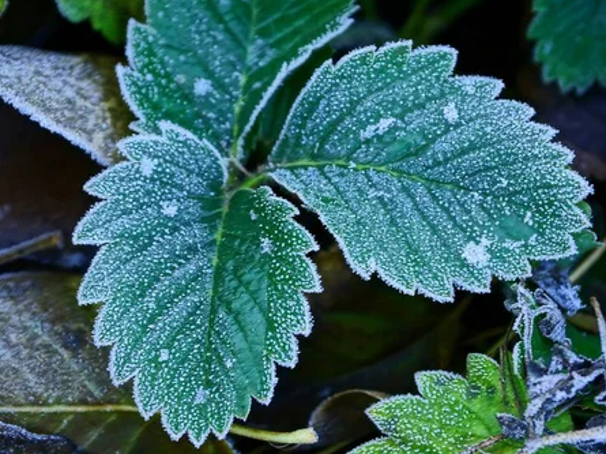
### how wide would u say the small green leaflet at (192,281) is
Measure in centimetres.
Close to 4.5 cm.

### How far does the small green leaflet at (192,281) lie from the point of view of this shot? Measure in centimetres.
Approximately 24.8 cm.

